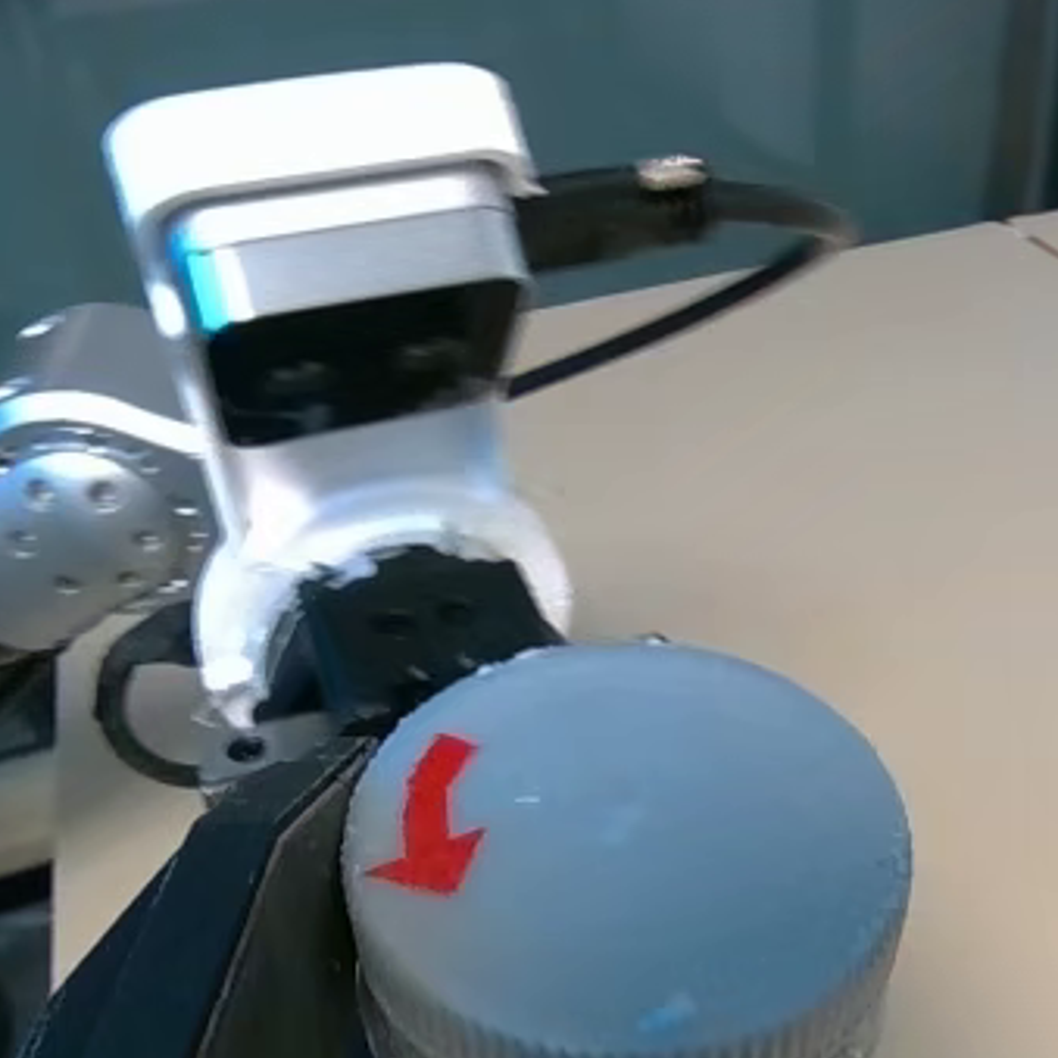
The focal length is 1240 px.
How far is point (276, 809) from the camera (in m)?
0.107
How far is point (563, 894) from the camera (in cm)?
10.6
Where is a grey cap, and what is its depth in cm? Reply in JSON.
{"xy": [625, 856], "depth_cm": 10.9}
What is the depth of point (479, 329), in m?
0.196
